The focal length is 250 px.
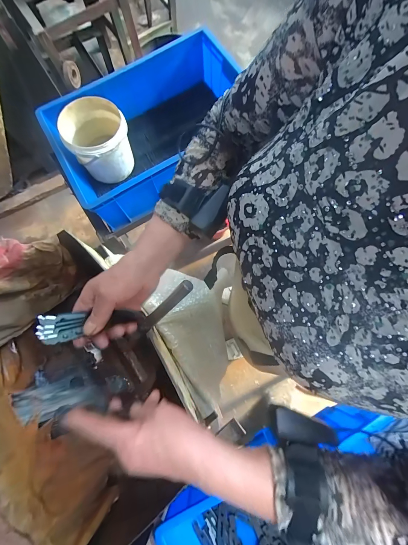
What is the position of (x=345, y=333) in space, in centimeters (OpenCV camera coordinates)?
(10.0, 4.3, 17.4)

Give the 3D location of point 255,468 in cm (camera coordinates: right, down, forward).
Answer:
(4.9, 18.5, 23.4)

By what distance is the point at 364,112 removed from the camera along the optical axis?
0.153m

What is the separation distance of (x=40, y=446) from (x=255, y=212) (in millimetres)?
471

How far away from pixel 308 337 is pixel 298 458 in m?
0.145

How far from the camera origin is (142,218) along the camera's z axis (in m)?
0.712

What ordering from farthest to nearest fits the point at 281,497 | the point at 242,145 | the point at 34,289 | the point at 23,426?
the point at 34,289, the point at 23,426, the point at 242,145, the point at 281,497

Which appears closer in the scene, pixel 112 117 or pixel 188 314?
pixel 188 314

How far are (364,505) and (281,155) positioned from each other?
0.303 meters

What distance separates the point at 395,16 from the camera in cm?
13.7

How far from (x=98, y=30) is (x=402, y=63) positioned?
2052 millimetres

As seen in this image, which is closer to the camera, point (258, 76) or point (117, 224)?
point (258, 76)

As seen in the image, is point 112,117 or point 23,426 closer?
point 23,426

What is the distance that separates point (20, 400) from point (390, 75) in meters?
0.577

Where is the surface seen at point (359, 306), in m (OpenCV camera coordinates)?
(0.106, 0.023, 0.168)

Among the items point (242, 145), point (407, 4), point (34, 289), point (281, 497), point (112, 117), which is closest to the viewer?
point (407, 4)

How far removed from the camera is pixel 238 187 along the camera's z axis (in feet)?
0.802

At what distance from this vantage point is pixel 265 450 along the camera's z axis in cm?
25.8

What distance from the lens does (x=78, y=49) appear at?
4.933 ft

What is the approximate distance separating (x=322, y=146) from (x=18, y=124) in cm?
154.9

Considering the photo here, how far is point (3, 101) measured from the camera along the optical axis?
3.537ft

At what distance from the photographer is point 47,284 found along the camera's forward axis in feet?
1.772

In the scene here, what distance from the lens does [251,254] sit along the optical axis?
0.227 metres
